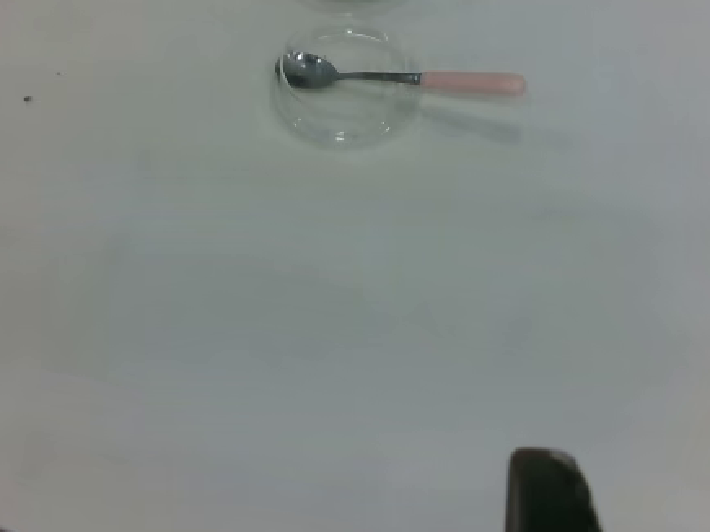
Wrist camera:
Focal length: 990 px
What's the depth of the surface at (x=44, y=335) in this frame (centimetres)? about 49.7 cm
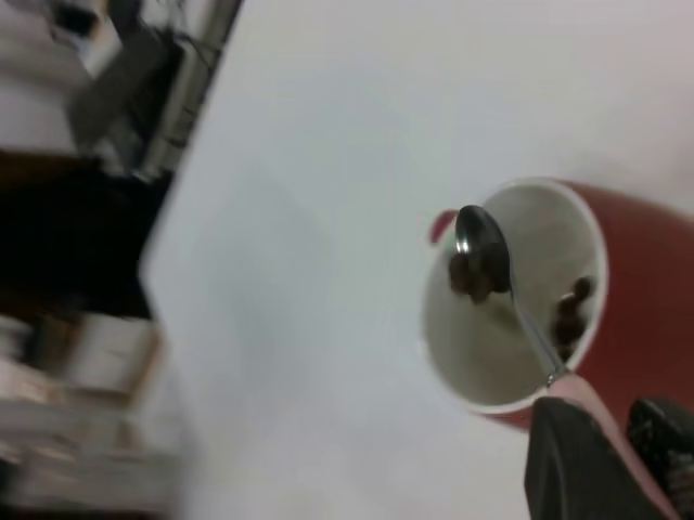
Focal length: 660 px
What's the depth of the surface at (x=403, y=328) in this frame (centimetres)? about 38.6 cm
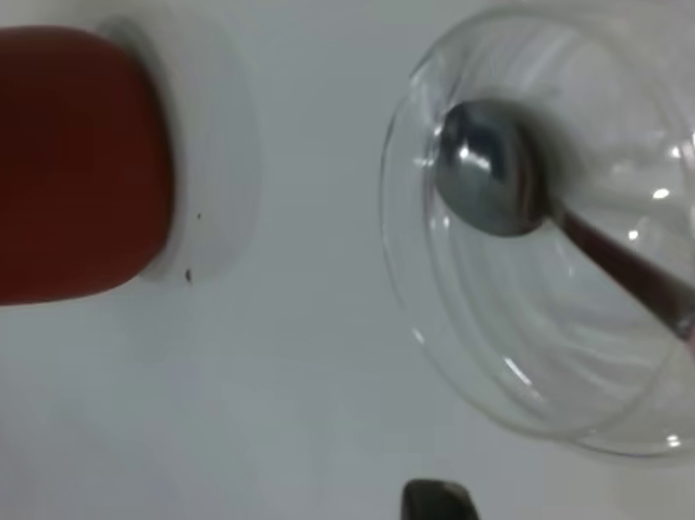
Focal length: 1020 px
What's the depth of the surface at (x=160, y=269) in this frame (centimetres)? about 36.0 cm
